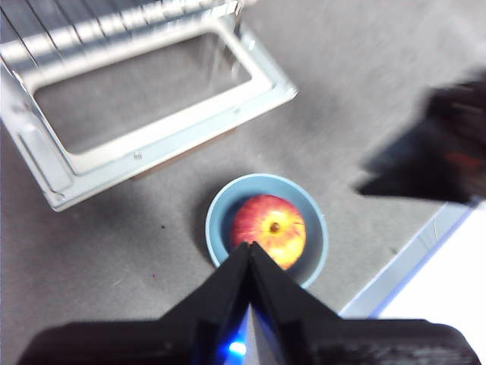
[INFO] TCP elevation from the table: 237 millimetres
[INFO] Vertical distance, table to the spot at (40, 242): 0 millimetres
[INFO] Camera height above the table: 358 millimetres
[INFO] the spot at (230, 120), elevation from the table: 45 millimetres
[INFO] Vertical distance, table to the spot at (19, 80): 43 millimetres
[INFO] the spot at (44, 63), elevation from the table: 39 millimetres
